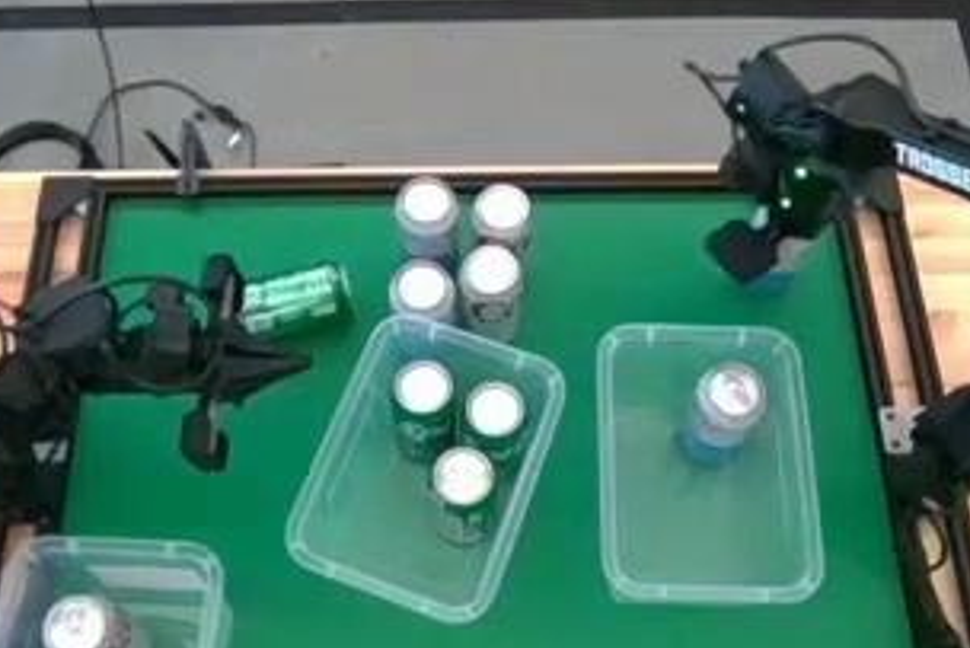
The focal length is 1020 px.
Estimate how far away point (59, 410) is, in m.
0.86
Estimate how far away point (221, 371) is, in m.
0.86
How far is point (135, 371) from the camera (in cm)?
86.5
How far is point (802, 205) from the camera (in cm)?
94.9
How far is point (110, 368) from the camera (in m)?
0.87
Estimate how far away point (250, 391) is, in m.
0.90
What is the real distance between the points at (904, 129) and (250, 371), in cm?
56.7
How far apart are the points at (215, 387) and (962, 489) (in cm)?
68.5
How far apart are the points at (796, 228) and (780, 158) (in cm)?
7.0
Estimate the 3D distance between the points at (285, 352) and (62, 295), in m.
0.19
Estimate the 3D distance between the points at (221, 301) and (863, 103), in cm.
57.1
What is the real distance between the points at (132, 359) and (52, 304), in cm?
8.6
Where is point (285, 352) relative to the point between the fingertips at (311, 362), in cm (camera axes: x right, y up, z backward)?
-2.1, 0.8, 0.5
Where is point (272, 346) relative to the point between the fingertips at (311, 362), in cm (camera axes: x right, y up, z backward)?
-3.3, 1.4, 0.3
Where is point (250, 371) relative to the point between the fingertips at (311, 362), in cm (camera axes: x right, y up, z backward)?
-5.0, -0.8, 1.5
